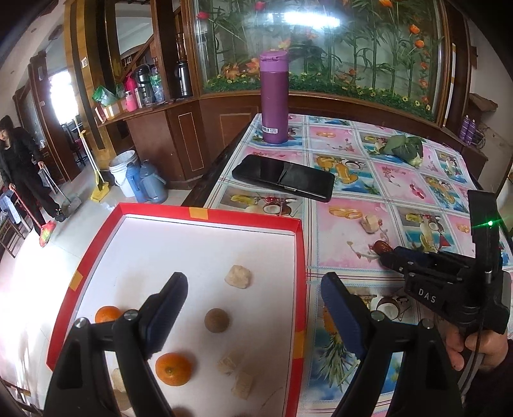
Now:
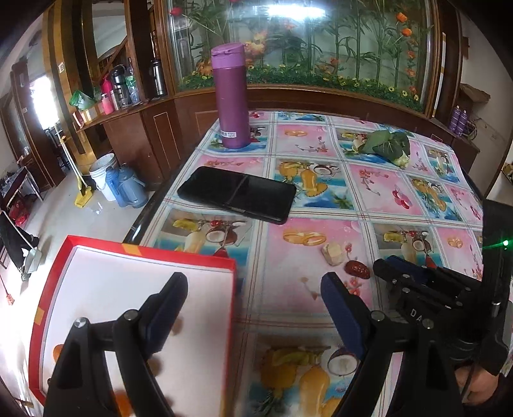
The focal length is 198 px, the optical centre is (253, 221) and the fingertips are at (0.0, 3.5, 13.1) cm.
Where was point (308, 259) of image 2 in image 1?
[351, 228]
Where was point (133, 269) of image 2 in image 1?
[196, 234]
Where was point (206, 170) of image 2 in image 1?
[256, 157]
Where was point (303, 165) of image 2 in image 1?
[336, 159]
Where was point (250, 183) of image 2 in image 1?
[297, 169]
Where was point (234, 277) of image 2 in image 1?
[299, 235]
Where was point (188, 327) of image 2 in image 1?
[257, 279]
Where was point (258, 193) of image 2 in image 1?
[305, 176]
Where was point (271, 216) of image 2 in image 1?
[318, 194]
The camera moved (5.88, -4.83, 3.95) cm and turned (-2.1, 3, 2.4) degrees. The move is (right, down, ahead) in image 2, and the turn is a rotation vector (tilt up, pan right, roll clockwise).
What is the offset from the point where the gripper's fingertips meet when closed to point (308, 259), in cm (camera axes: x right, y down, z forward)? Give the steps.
Match in image 1: (351, 228)
Lens distortion: small
Corrected for the turn = (351, 228) rotated by (2.1, -3, -2.4) degrees = (338, 217)
Parallax in y = 217 - 259 = -42 px
Pixels from centre = 217 - 221 = -4 px
Depth = (focal length * move down - pixels from centre * move ahead) / parallax = (198 * (-4.83) - (-4) * 3.95) / (-42) = (-956.34 - (-15.8)) / (-42) = -940.54 / (-42) = 22.4 cm
Right of the camera: about 6.5 cm
Down from the camera: about 4.5 cm
From the fingertips = (right, down, depth) - fingertips = (6.5, 4.5, 22.4) - (0.0, 3.5, 13.1) = (6.5, 1.0, 9.3) cm
Would the fingertips close on that exact spot? no
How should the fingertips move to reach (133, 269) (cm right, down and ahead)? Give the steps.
Match in image 1: (196, 234)
Lens distortion: too large to triangulate
Depth by eye: about 19.8 cm
Right of the camera: about -14.3 cm
Down from the camera: about 5.8 cm
From the fingertips = (right, down, depth) - fingertips = (-14.3, 5.8, 19.8) - (0.0, 3.5, 13.1) = (-14.3, 2.3, 6.7) cm
Would the fingertips close on that exact spot? no
